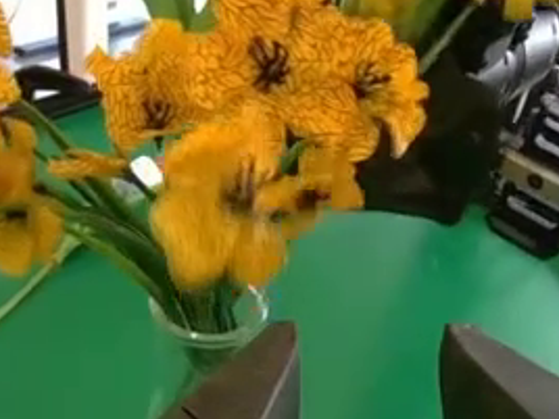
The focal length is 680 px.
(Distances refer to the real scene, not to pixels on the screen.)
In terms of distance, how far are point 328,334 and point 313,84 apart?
1.127ft

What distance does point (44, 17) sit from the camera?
3588 millimetres

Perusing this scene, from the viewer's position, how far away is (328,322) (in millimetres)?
494

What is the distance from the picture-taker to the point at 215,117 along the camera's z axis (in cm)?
15.9

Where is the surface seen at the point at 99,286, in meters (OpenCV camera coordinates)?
(-0.130, 0.056, 0.487)

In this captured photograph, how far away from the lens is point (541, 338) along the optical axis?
1.687ft

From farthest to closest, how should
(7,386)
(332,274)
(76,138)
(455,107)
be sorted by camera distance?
(76,138) > (332,274) > (7,386) > (455,107)

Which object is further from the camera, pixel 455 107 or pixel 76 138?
pixel 76 138

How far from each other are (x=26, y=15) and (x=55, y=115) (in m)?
3.21

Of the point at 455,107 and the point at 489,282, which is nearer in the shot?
the point at 455,107

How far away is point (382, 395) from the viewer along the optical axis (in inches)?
17.29

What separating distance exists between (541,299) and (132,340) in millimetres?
336

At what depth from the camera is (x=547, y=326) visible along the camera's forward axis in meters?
0.53

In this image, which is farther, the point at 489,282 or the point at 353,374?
the point at 489,282

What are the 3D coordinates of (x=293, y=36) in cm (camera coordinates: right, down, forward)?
(0.3, -4.0, 15.7)

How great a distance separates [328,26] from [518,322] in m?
0.43

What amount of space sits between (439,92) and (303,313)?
0.28 meters

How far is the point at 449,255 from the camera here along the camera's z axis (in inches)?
23.30

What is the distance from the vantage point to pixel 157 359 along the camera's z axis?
436 millimetres

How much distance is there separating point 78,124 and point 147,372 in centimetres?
34.4

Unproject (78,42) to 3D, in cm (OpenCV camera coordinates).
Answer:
(-76.9, -63.5, 261.6)

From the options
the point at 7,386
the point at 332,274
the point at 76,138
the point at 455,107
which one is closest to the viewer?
the point at 455,107

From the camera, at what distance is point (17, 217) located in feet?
0.56
